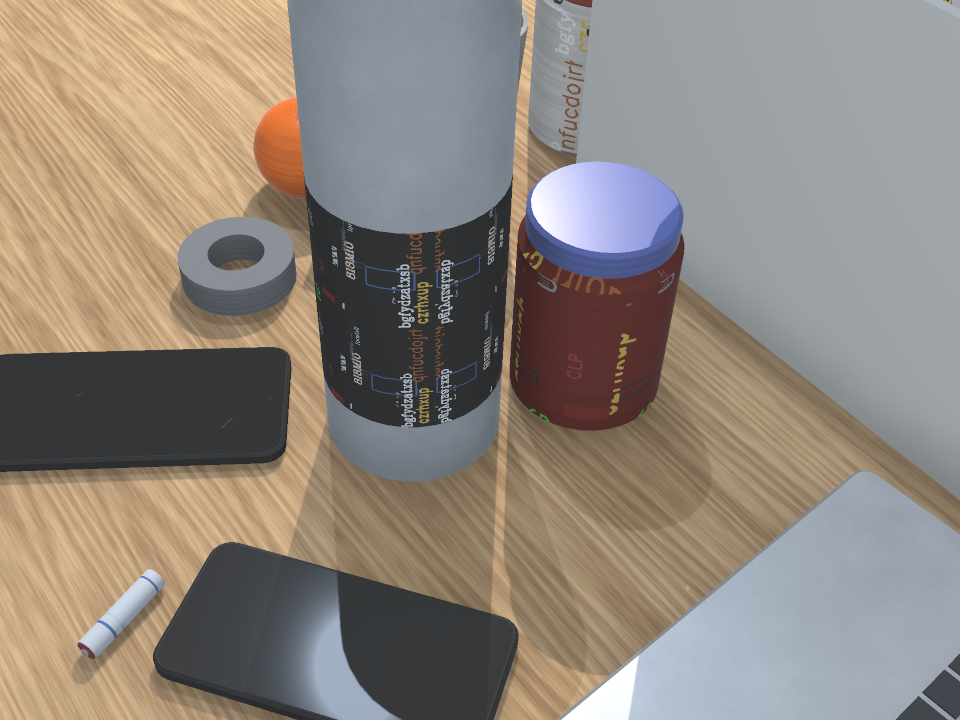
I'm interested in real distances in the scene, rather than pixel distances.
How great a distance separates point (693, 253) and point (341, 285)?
24.9cm

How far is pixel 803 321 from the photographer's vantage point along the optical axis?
61.5 centimetres

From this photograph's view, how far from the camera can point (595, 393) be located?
575mm

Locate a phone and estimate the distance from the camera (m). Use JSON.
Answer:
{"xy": [332, 643], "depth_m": 0.501}

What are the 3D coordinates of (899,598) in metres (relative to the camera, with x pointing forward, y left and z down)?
(0.520, -0.186, 0.106)

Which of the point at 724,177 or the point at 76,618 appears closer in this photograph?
the point at 76,618

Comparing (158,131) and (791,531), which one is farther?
(158,131)

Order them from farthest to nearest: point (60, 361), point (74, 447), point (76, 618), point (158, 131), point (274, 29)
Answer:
point (274, 29), point (158, 131), point (60, 361), point (74, 447), point (76, 618)

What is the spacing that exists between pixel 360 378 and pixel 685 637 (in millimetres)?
182

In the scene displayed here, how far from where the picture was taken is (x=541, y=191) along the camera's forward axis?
0.549 metres

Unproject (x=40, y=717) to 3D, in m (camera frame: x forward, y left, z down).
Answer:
(0.483, 0.180, 0.147)

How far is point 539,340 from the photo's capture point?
1.853 ft

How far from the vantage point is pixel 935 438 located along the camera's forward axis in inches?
22.53

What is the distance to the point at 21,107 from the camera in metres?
0.796

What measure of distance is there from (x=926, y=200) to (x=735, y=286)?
0.477 feet

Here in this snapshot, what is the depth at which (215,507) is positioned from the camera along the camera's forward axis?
56.1 centimetres

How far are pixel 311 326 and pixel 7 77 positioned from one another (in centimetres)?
34.2

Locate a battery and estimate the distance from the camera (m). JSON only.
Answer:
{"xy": [120, 614], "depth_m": 0.507}

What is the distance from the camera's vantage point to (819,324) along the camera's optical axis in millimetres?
606
